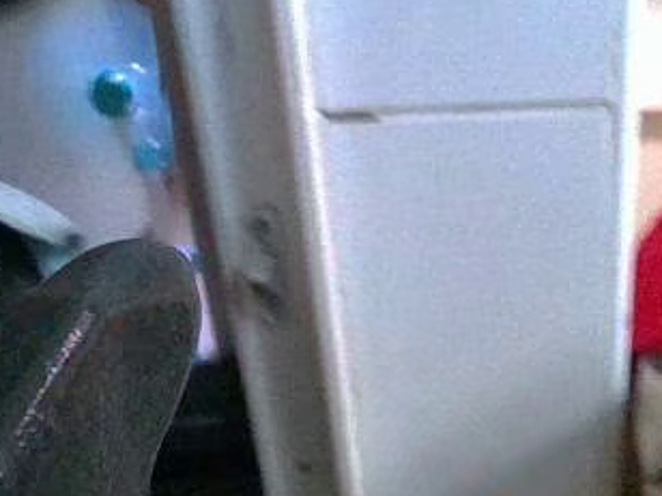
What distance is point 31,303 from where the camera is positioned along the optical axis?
3.13 inches

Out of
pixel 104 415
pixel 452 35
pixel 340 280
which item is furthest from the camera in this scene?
pixel 340 280

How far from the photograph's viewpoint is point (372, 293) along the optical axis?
1.334ft

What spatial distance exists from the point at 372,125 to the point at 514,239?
0.265ft

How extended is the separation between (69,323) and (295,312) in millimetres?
333

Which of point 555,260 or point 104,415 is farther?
point 555,260

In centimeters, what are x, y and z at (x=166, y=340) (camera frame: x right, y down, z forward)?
(-1.7, 1.0, 9.5)

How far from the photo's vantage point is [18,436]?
65 millimetres

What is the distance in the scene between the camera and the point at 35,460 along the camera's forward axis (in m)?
0.067

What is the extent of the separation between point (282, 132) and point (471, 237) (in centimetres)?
9.5

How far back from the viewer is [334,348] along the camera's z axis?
0.418 meters

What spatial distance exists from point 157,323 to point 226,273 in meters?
0.308

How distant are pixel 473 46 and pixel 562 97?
4.2cm

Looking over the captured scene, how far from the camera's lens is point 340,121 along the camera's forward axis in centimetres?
36.7

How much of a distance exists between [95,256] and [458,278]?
0.316m

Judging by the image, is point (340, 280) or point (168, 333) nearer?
point (168, 333)

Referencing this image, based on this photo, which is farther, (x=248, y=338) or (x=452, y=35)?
(x=248, y=338)

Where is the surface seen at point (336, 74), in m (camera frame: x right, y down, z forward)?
(0.002, -0.072, 0.357)

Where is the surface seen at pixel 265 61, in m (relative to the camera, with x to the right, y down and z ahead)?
(-0.026, -0.076, 0.351)

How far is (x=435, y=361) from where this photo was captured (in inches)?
16.57

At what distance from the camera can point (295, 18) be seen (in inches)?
13.60

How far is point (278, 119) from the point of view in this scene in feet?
1.193

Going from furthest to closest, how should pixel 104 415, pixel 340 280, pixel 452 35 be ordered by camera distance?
pixel 340 280
pixel 452 35
pixel 104 415
